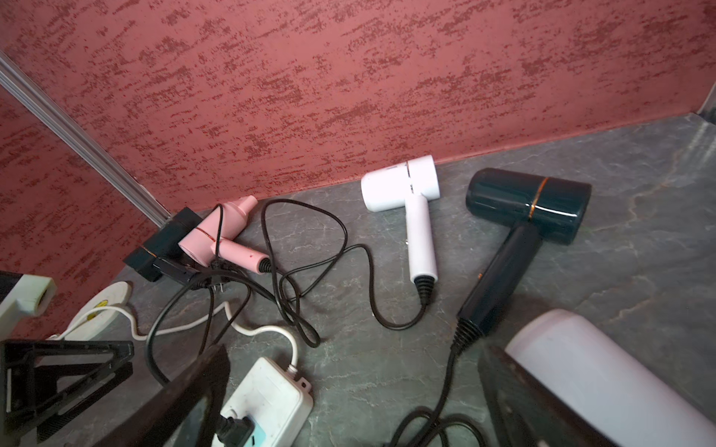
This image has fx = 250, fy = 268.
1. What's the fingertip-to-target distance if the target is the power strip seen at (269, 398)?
222 millimetres
